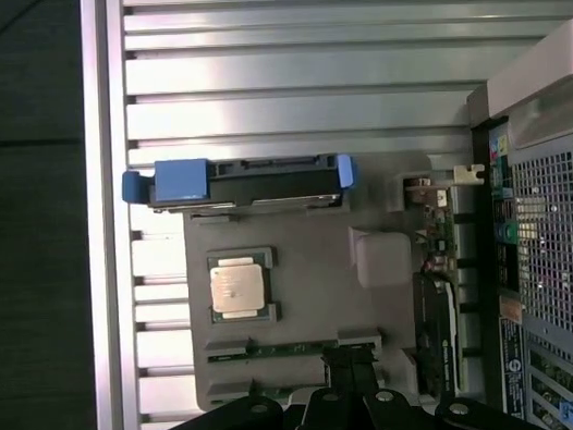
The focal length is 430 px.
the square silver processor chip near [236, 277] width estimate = 43 mm
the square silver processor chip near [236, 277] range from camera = 352 mm
